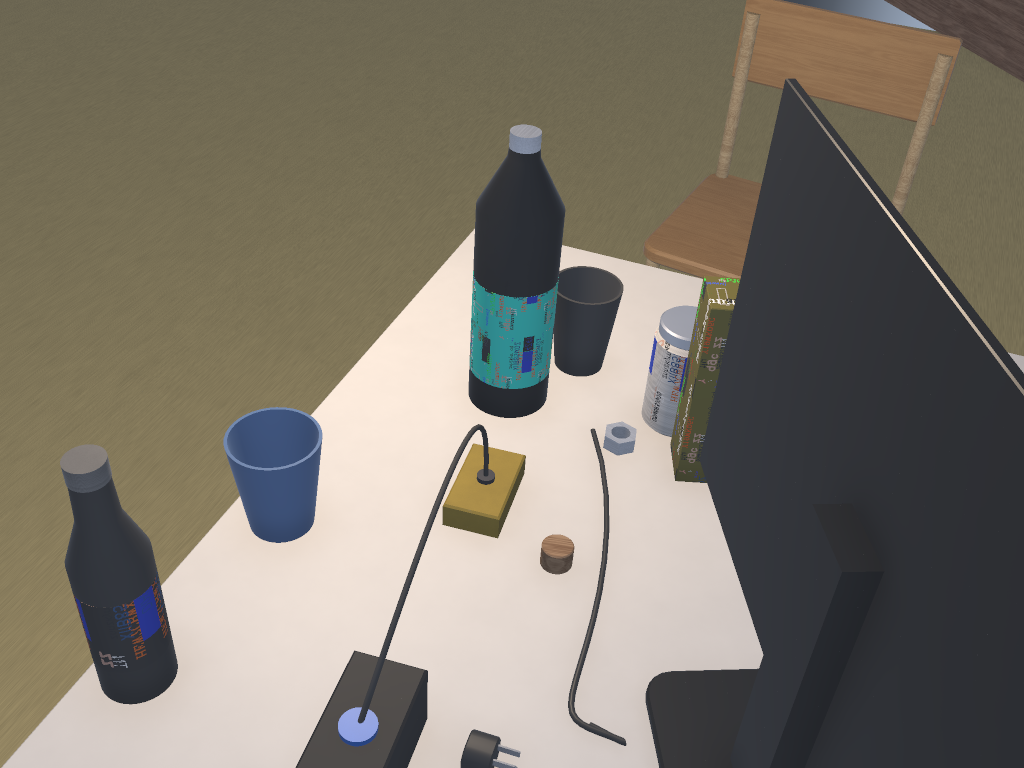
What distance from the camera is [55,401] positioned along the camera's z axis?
2269 mm

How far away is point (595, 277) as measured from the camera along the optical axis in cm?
117.8

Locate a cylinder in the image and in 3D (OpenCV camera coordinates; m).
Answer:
[557, 554], at (0.041, 0.154, 0.933)

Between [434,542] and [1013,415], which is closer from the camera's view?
[1013,415]

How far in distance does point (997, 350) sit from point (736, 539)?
40.9 cm

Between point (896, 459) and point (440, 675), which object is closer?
point (896, 459)

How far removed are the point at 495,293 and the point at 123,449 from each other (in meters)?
1.400

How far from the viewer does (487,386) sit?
3.615ft

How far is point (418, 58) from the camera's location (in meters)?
4.035

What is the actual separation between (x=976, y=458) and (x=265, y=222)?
266.7 centimetres

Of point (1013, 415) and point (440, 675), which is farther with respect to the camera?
point (440, 675)

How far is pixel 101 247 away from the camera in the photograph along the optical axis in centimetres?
278.8

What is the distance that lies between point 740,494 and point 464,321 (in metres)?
0.507

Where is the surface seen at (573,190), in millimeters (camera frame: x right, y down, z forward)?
(191, -602, 3217)

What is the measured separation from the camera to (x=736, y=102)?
2191 mm

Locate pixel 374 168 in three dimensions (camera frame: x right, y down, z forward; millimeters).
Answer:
(-433, -679, 3258)

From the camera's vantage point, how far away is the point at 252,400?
231.1 cm

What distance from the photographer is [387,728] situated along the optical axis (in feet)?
2.408

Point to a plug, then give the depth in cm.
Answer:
(485, 751), 76.8 cm
